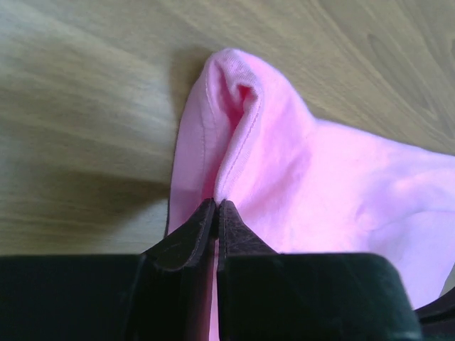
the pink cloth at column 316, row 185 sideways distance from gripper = right 7.7 centimetres
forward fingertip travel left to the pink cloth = 5.3 centimetres
